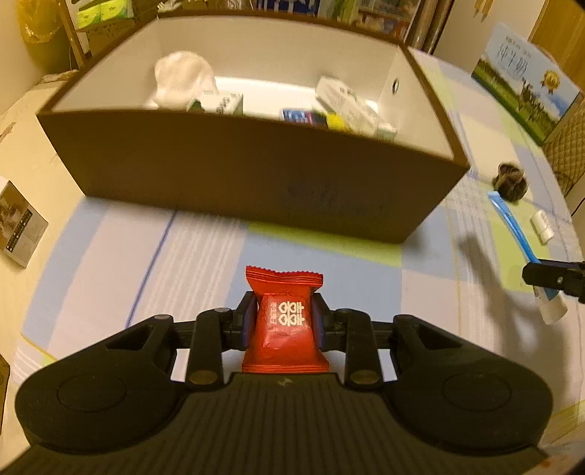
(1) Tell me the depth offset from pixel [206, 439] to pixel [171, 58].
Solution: In this image, pixel [171, 58] is behind pixel [206, 439] by roughly 240 millimetres.
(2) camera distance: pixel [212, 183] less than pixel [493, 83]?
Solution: Yes
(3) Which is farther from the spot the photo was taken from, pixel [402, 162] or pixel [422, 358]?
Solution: Of pixel [402, 162] and pixel [422, 358], the more remote from the camera is pixel [402, 162].
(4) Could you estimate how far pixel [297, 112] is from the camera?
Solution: Pixel [297, 112] lies at roughly 285 millimetres from the camera.
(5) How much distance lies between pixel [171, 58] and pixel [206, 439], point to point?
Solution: The distance from pixel [171, 58] to pixel [206, 439] is 390 millimetres.
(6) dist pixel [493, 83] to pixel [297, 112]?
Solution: The distance separating pixel [493, 83] and pixel [297, 112] is roughly 619 millimetres.
